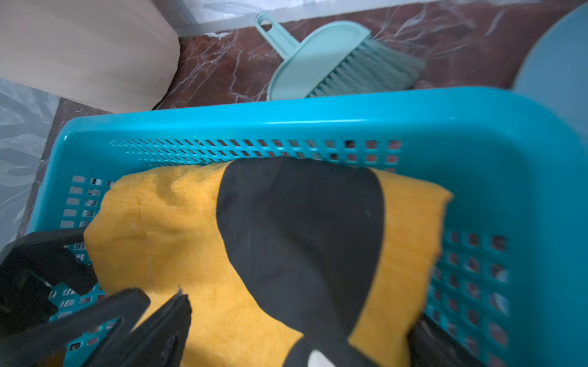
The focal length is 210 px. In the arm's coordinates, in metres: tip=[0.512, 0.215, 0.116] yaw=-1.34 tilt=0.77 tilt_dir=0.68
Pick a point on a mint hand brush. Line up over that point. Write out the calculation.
Mint hand brush: at (334, 60)
Going straight down, the gripper lands at: (332, 268)
Offset right in the image ≈ 0.010 m
Offset up in the image ≈ 0.192 m
Image right, in the arm's axes = (cos(yaw), sin(yaw)) = (cos(-1.34), sin(-1.34)) = (0.229, -0.973)
Image up, in the arm's axes = (-sin(yaw), cos(yaw)) = (0.973, 0.229)
Move = offset right · image right + offset up · image up = 0.010 · (0.229, -0.973) + 0.192 · (0.973, 0.229) = (0.189, 0.034) m
New position = tip + move = (0.512, 0.215) + (0.189, 0.034) = (0.701, 0.249) m
Distance to move = √(0.189² + 0.034²) = 0.192 m
Lined up already (within 0.02 m)? 0.192 ≥ 0.02, so no
